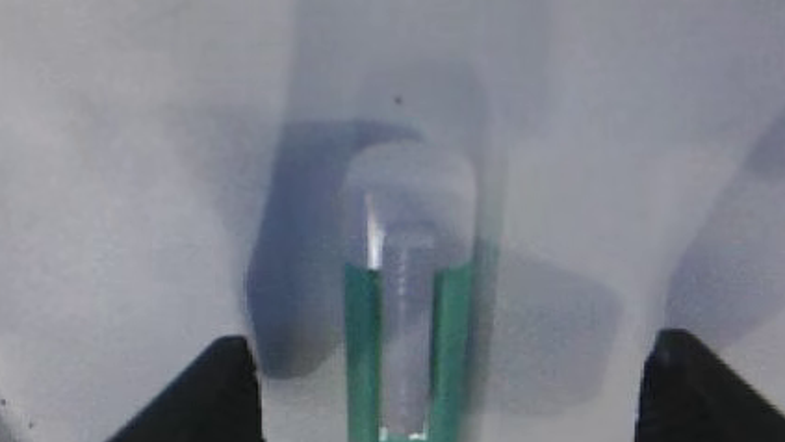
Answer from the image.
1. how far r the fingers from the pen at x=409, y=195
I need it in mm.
Estimated at 30mm.
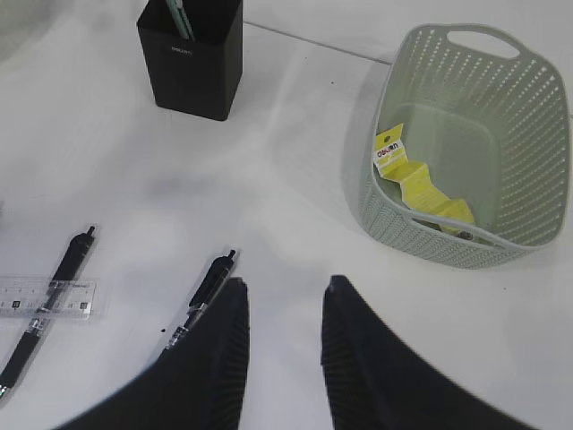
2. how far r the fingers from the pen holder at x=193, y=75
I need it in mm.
Estimated at 318mm.
